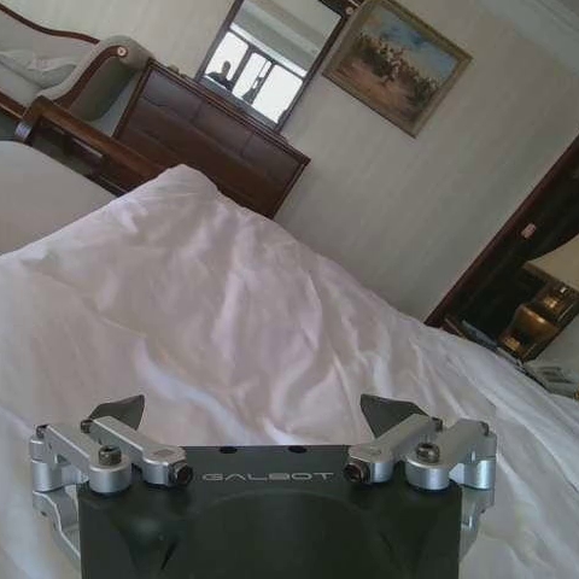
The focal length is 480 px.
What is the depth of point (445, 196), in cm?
347.6
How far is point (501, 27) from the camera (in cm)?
309.7
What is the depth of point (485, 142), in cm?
334.1
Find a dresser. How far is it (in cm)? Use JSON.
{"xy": [175, 123], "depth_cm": 294.9}
